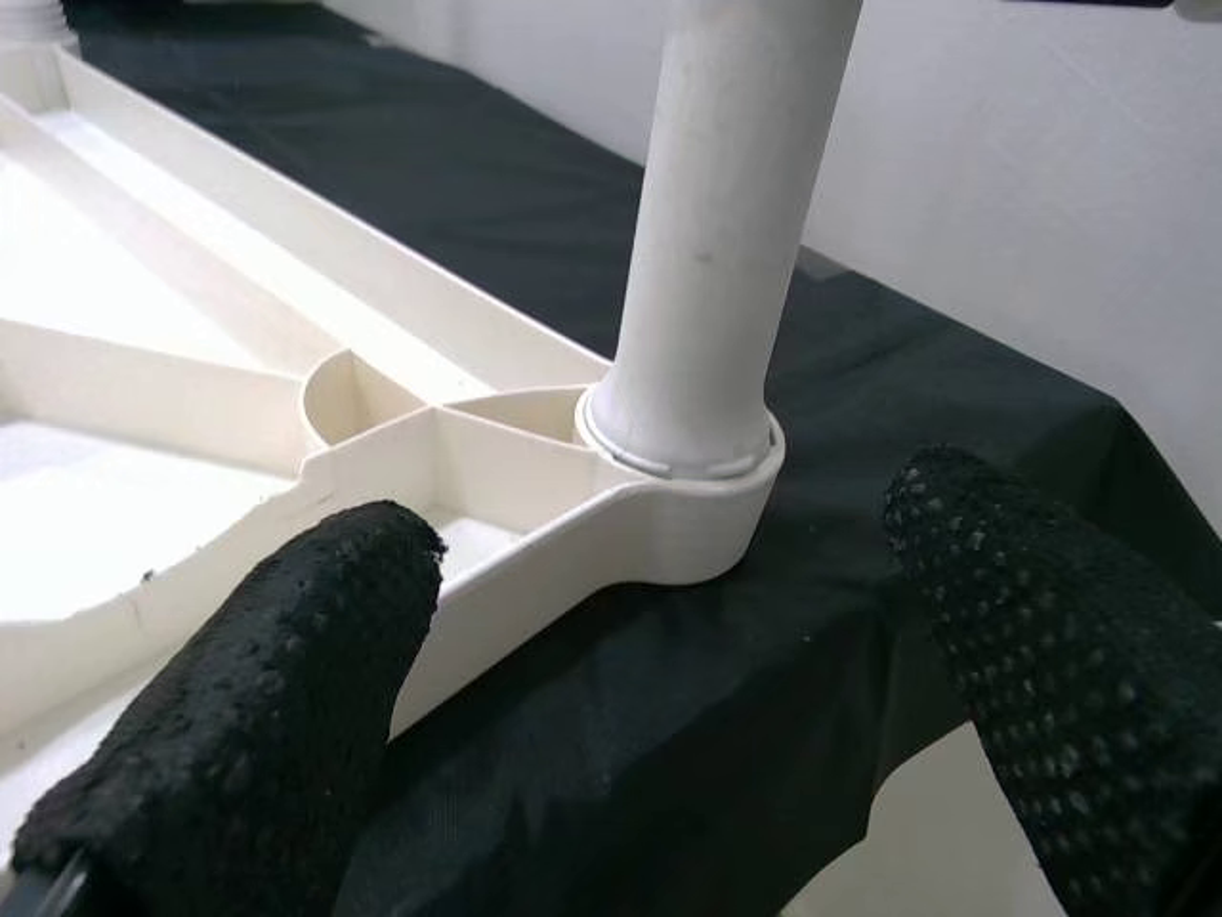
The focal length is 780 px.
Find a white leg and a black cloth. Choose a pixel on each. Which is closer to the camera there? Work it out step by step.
White leg: pixel (753, 71), depth ≈ 17.4 cm
Black cloth: pixel (680, 749), depth ≈ 20.9 cm
Compare the depths: 17.4 < 20.9
Closer to the camera: white leg
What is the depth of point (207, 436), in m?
0.262
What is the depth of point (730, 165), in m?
0.183
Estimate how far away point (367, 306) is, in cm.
35.0
